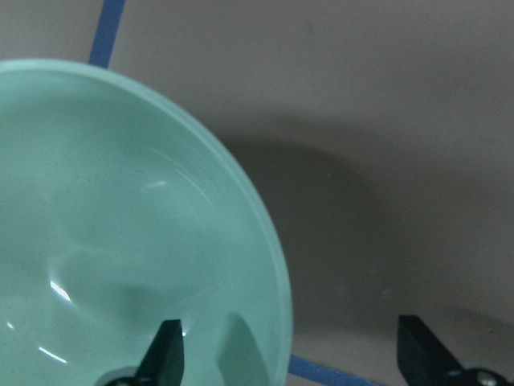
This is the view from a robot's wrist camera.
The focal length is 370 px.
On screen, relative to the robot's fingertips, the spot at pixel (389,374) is lower.
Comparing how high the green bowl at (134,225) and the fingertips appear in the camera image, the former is higher.
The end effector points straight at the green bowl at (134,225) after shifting 0.069 metres to the left and 0.042 metres up.
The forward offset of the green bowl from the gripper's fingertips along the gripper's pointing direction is 0.013 metres.
